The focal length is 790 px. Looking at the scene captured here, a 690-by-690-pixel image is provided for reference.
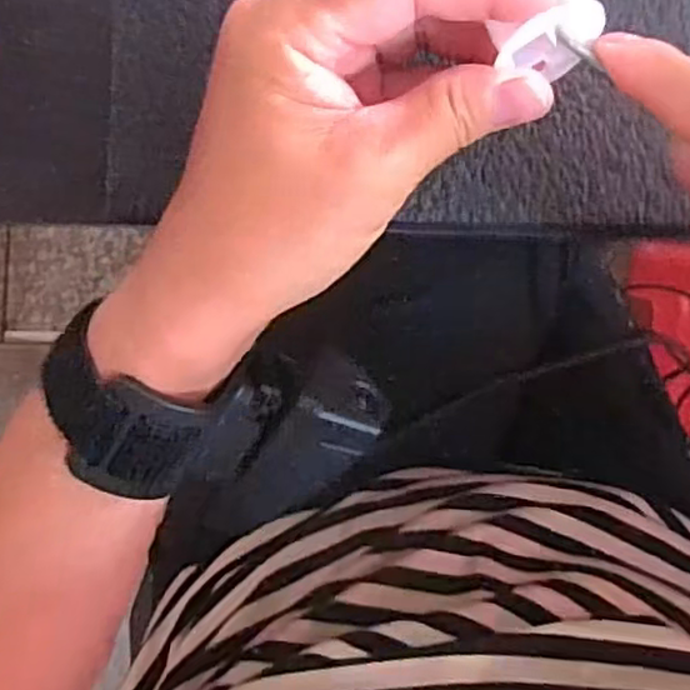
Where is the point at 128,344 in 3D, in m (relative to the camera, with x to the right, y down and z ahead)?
(-0.058, -0.002, 0.217)

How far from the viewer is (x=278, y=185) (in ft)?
0.642

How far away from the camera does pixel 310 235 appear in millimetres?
202

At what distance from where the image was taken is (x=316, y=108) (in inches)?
7.68

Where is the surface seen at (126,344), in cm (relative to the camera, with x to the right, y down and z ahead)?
(-5.9, -0.2, 21.7)

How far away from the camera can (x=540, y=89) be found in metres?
0.203

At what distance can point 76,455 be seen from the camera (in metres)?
0.228

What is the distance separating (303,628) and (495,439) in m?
0.158

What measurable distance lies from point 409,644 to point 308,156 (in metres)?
0.187

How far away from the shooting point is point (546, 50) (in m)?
0.213

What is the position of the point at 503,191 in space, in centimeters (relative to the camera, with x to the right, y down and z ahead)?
(5.2, -5.1, 25.5)

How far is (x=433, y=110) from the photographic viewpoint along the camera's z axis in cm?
20.3

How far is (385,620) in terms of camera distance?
0.318 m

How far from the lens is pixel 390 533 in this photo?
1.192ft

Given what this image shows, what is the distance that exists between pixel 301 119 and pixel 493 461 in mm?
284

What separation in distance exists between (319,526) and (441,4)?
0.867ft

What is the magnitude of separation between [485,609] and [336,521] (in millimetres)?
90
